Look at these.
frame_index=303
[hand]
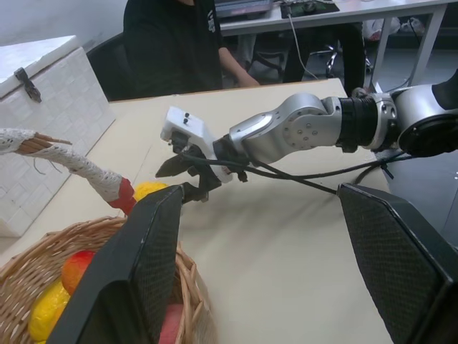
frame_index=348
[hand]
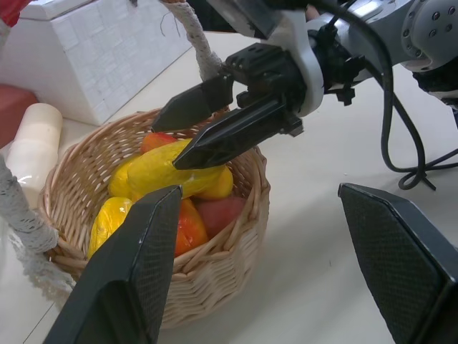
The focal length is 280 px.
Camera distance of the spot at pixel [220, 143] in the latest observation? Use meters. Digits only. 0.163
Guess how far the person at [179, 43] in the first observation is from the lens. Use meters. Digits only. 0.937
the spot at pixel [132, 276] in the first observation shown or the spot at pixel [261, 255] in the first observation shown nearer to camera spot at pixel [132, 276] in the first observation shown
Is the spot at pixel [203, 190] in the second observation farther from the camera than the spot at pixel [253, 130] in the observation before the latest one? no
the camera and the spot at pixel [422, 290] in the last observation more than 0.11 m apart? no
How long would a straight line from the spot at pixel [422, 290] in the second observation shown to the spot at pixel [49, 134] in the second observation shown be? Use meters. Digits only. 0.472
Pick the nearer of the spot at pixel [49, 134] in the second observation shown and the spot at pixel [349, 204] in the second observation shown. spot at pixel [349, 204] in the second observation shown
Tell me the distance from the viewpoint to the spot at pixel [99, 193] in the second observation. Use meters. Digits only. 0.296
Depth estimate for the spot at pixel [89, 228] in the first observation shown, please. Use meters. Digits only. 0.302
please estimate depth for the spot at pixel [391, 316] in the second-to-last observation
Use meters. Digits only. 0.071
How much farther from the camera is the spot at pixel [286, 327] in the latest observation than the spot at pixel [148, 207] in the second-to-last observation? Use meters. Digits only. 0.158
